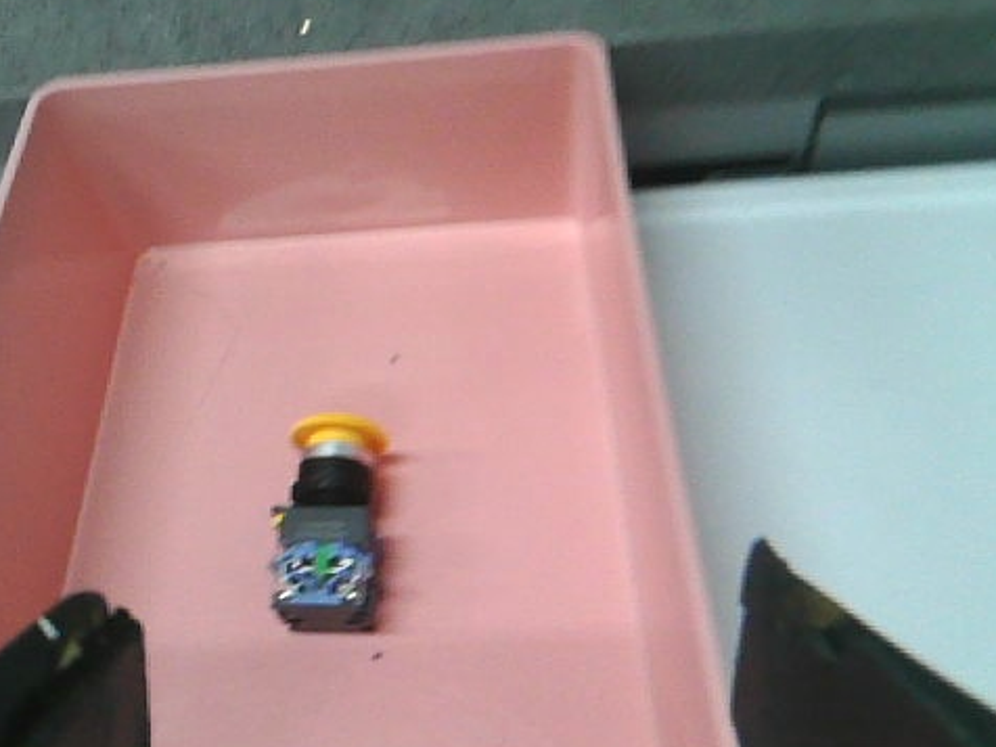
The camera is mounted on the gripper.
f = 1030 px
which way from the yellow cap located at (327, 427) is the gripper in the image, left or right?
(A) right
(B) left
A

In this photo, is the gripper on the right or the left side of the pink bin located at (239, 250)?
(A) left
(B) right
B

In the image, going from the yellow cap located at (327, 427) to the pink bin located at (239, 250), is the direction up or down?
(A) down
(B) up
B

